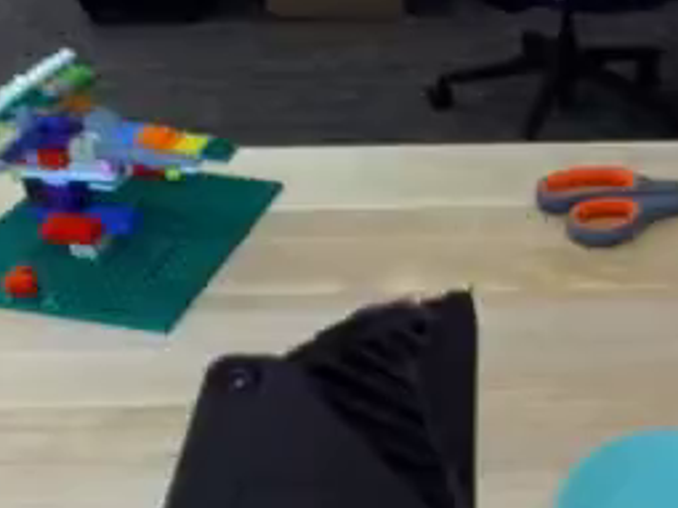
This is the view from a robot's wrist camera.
Judging by eye, the point at (517, 402) is 47.8 cm from the camera.
The point at (413, 57) is at a depth of 294.6 cm.
The distance from the camera to the point at (38, 160) is 61.3 cm.
A string stretched from the point at (38, 160) to the point at (517, 402) would measure 32.7 cm.
The 3D distance between the point at (413, 57) and the point at (118, 304) comes to 247.8 cm.
The distance of the point at (54, 453) from the point at (237, 14) is about 297.5 cm.
Between the point at (118, 304) and the point at (237, 14), the one that lies farther from the camera is the point at (237, 14).
The nearer to the camera, of the point at (200, 171) and the point at (54, 453), is the point at (54, 453).
